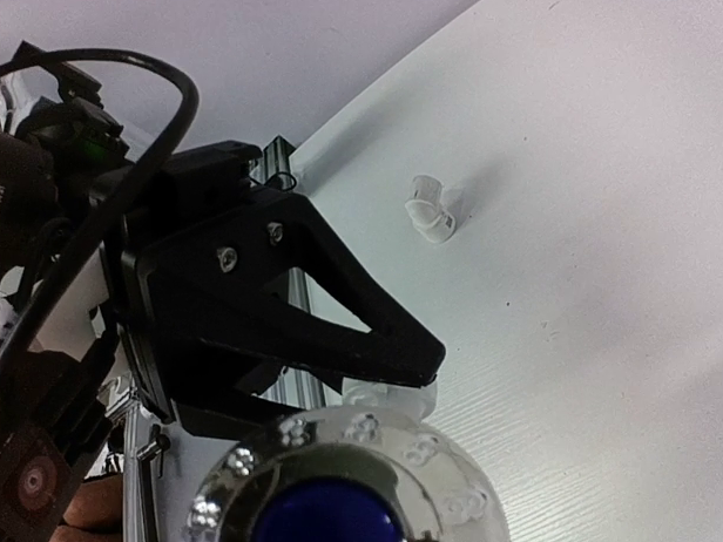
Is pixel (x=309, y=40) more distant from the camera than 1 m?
No
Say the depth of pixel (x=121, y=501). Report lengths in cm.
68.6 cm
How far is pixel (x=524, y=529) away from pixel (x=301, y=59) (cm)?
72.2 cm
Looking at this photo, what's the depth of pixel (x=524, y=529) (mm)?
246 mm
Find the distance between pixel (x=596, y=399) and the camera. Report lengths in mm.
257 mm
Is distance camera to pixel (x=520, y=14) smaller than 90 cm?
Yes
